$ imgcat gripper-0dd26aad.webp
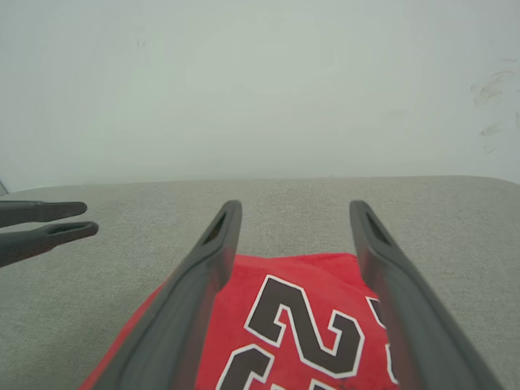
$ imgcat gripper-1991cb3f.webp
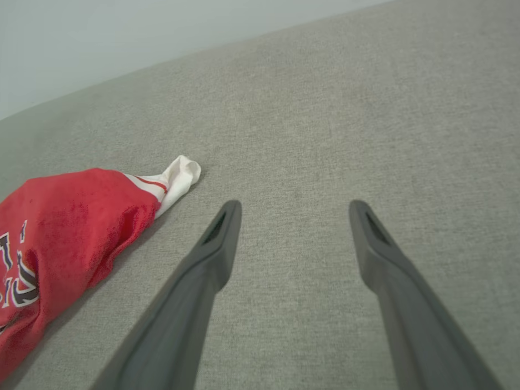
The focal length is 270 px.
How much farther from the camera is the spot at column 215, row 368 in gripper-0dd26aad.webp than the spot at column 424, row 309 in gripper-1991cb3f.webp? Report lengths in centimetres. 12.3 cm.
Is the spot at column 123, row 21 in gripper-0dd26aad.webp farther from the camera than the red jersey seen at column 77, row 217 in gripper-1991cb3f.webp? Yes.
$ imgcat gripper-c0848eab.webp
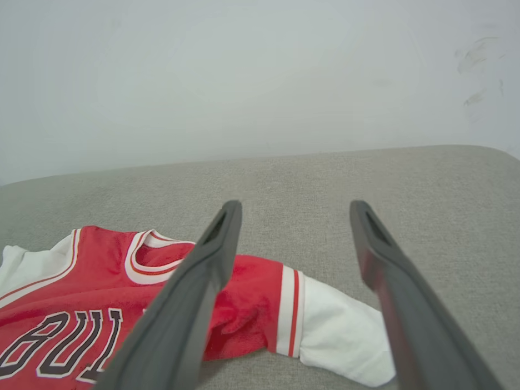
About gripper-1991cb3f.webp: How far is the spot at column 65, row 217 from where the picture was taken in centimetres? Roughly 21.3 cm.
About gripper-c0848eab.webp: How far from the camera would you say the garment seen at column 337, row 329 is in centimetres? Roughly 19.4 cm.
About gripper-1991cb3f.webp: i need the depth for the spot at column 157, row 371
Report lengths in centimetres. Roughly 5.6 cm.
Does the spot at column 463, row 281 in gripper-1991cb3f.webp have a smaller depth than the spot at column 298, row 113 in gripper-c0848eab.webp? Yes.
